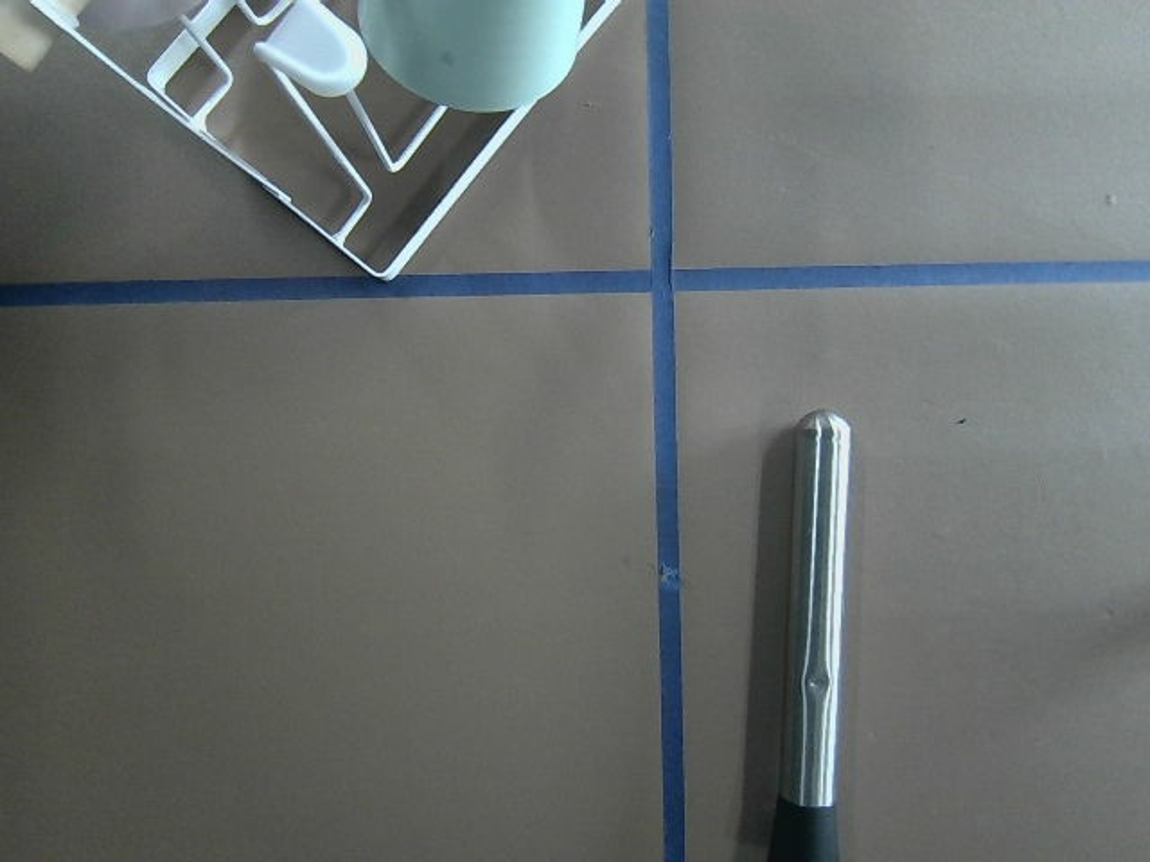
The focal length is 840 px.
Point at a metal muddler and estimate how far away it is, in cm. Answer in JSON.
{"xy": [804, 835], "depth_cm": 36.9}
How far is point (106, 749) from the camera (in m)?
0.373
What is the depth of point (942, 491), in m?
0.383
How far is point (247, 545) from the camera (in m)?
0.372
